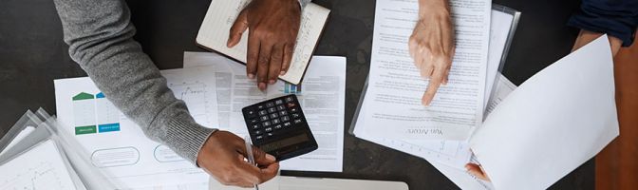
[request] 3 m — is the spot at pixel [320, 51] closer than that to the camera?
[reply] Yes.
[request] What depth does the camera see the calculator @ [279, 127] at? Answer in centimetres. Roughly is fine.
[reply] The calculator @ [279, 127] sits 130 cm from the camera.
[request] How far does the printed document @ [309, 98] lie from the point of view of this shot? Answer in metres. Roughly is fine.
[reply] The printed document @ [309, 98] sits 1.33 m from the camera.
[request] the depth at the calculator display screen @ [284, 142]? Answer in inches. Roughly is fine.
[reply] The z-distance from the camera to the calculator display screen @ [284, 142] is 51 in.
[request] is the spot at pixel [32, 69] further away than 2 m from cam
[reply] No.
